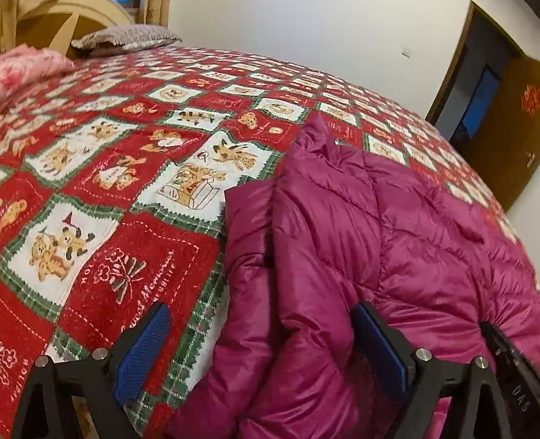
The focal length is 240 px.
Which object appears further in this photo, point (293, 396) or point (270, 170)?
point (270, 170)

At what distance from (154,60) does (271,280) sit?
866 millimetres

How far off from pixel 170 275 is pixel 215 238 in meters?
0.040

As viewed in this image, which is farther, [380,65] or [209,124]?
[380,65]

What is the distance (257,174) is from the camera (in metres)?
0.213

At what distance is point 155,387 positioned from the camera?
0.078 metres

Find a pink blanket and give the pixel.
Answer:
(0, 77)

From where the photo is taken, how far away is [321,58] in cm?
168.3

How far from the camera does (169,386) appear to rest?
0.266ft

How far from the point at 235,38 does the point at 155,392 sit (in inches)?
91.36

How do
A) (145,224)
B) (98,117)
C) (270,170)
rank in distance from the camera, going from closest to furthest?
(145,224), (270,170), (98,117)

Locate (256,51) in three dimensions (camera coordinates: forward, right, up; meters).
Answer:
(1.709, -0.098, 1.501)

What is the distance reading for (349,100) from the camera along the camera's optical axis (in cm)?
60.5

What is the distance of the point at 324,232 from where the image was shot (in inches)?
4.54

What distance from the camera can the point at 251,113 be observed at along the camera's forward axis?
324 millimetres

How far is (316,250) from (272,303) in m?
0.033

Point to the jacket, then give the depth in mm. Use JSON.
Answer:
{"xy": [392, 242], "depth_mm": 123}

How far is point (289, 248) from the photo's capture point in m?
0.106

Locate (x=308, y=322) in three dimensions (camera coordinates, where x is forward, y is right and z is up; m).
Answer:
(0.085, 0.015, -0.040)
